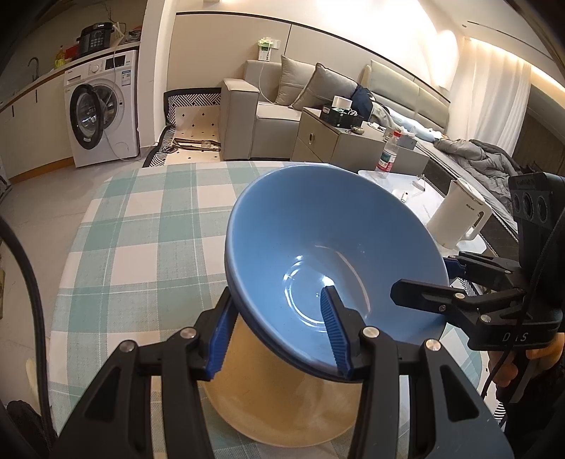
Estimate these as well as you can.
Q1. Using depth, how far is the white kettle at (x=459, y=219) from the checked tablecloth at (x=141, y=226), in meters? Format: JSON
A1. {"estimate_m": 0.862}

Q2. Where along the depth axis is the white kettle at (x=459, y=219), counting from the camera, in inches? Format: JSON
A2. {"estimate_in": 21.1}

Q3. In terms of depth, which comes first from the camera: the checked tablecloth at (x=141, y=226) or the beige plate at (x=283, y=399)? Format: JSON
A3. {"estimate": "beige plate"}

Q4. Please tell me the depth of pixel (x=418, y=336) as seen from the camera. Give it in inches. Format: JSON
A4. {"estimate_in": 4.4}

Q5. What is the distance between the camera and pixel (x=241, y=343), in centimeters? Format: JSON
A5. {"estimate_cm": 19.9}

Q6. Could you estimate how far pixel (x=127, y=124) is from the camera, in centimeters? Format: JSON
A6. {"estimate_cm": 108.5}

